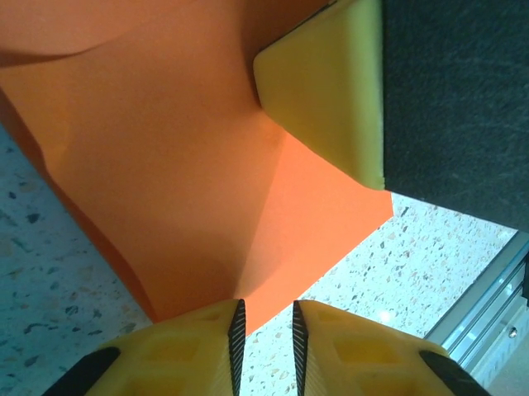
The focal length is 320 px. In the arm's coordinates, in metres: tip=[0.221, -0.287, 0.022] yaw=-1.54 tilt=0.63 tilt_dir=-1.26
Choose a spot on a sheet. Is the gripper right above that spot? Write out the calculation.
Sheet: pixel (182, 165)
Going straight down, the gripper lands at: (246, 294)
Offset right in the picture ≈ -0.019 m
Offset up in the picture ≈ 0.045 m
Picture right, in the arm's axes = (cos(yaw), sin(yaw)) = (cos(-1.54), sin(-1.54)) = (0.031, -1.000)
Picture up, in the arm's axes = (-sin(yaw), cos(yaw)) = (1.000, 0.031)
Move = offset right · picture right + offset up · picture up = -0.019 · (0.031, -1.000) + 0.045 · (1.000, 0.031) = (0.044, 0.020) m
Target = tip + move = (0.221, -0.287) + (0.044, 0.020) = (0.265, -0.267) m
Length of the move = √(0.044² + 0.020²) = 0.048 m
Lined up (within 0.02 m)? 0.048 ≥ 0.02, so no
